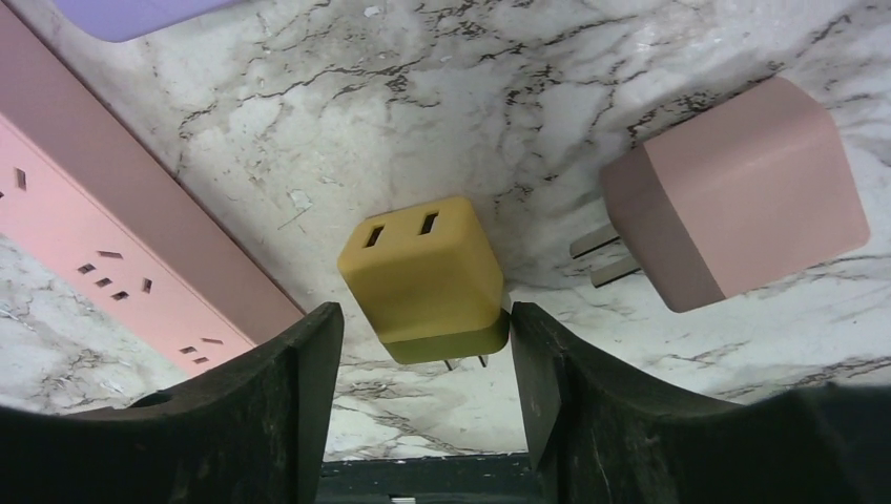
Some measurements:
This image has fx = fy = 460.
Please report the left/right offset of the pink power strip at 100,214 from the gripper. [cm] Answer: left: 9.0 centimetres
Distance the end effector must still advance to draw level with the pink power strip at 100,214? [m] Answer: around 0.009 metres
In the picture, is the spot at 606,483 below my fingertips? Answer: yes
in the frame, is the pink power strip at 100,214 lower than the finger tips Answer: no
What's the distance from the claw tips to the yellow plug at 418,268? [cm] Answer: around 3.0 centimetres
